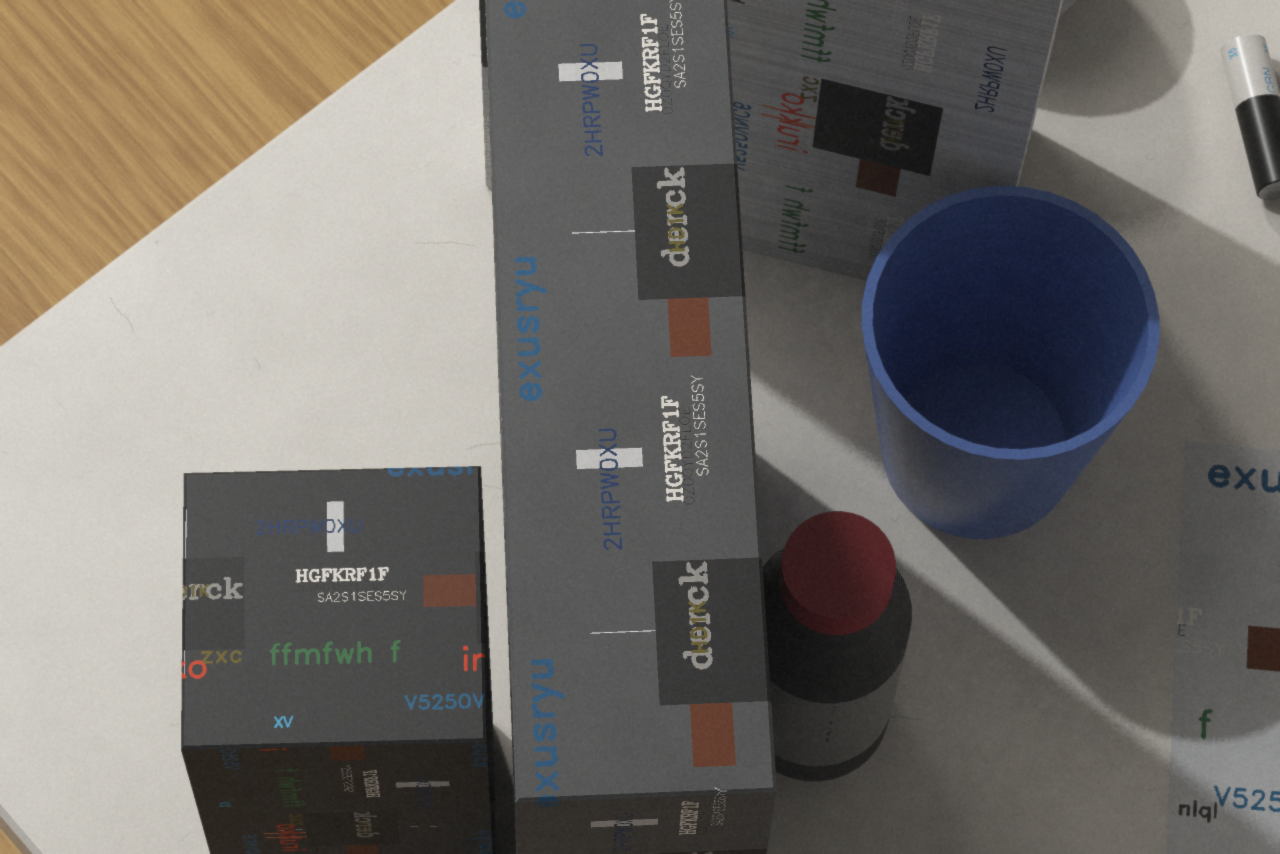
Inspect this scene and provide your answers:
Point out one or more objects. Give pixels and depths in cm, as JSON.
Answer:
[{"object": "bottle", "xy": [833, 644], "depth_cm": 108.5}, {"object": "cup", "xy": [1002, 353], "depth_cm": 121.5}]

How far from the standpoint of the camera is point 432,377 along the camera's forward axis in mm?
1221

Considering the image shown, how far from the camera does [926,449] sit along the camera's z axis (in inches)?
44.55

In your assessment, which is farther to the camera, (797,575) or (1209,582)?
(1209,582)

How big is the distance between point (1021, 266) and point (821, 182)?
0.205 ft

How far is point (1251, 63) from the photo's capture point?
1.250 metres

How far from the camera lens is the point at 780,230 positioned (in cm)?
121.9

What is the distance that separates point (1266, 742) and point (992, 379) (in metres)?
0.135

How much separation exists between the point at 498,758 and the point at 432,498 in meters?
0.203

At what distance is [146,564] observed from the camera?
119.7cm

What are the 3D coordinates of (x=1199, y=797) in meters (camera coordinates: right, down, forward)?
(0.160, 0.106, 1.176)

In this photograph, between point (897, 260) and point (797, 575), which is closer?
point (797, 575)

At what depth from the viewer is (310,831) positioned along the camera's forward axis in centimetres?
103.1

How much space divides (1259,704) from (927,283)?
0.156 meters

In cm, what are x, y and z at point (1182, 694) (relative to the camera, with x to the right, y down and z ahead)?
(15.7, 7.7, 118.8)

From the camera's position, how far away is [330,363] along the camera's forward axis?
1222 millimetres

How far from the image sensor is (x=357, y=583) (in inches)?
38.64

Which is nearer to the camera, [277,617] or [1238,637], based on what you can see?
[277,617]
